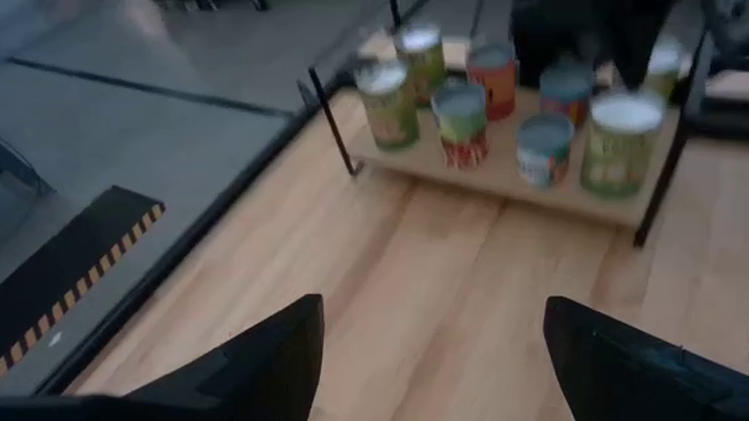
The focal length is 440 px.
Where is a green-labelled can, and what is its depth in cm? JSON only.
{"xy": [627, 112], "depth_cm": 42.3}
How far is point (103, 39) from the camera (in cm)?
386.0
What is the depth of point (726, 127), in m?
0.557
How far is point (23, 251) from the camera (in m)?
2.326
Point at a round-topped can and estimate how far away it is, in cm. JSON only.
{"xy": [547, 131], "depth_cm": 49.2}
